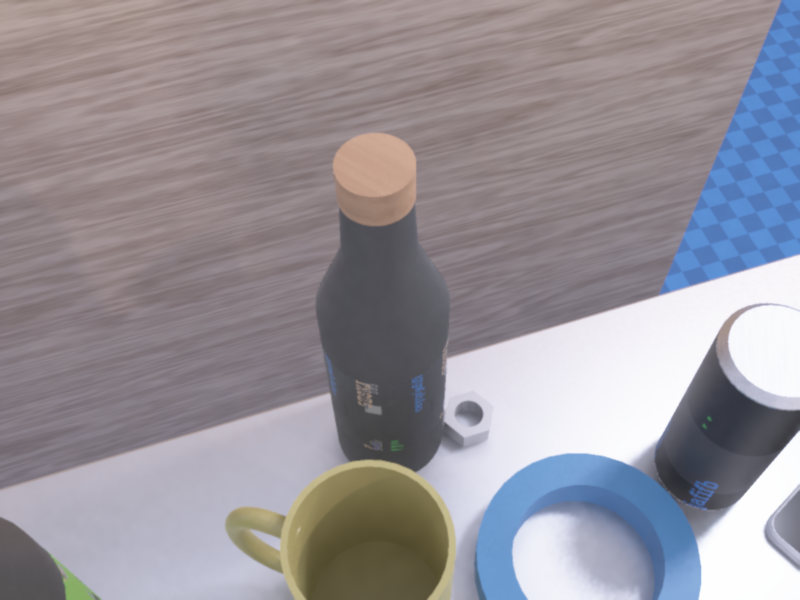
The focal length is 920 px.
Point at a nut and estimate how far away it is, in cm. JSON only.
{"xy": [471, 405], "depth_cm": 52.6}
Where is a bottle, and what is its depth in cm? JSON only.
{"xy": [383, 311], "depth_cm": 37.8}
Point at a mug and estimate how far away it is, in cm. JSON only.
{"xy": [357, 536], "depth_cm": 47.7}
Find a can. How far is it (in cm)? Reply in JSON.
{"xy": [735, 409], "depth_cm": 40.5}
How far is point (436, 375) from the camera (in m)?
0.43
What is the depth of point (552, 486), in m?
0.48
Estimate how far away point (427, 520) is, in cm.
42.5
